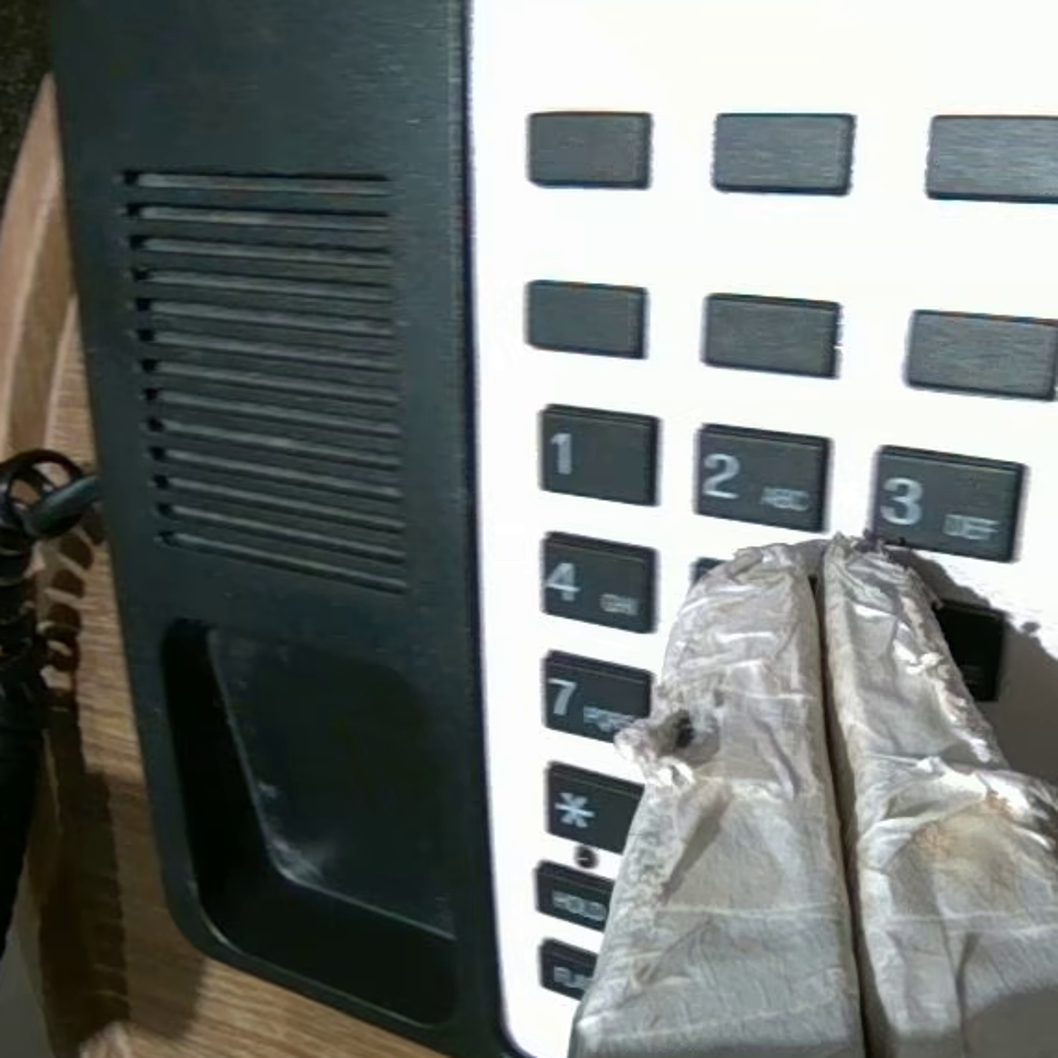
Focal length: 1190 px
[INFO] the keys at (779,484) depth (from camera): 126 millimetres
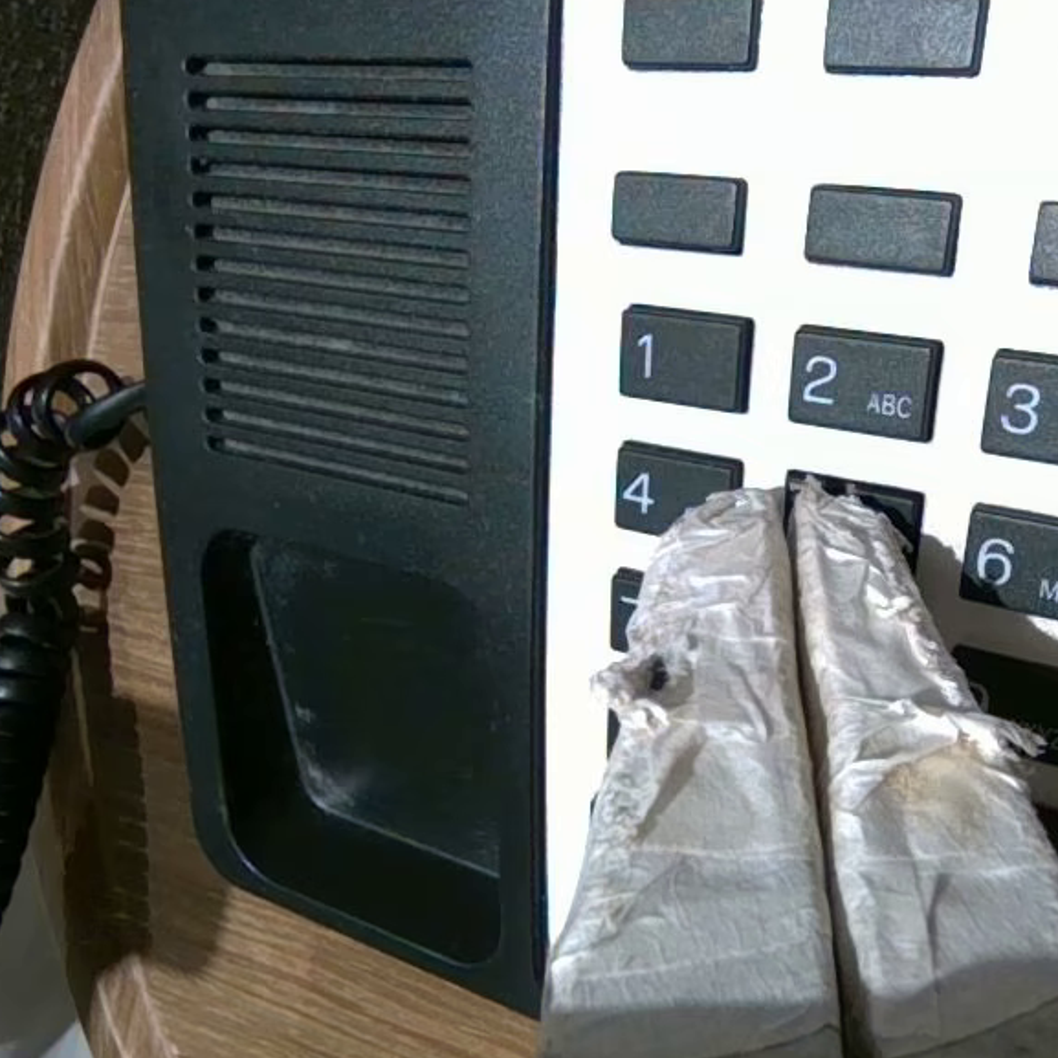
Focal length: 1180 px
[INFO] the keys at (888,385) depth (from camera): 116 millimetres
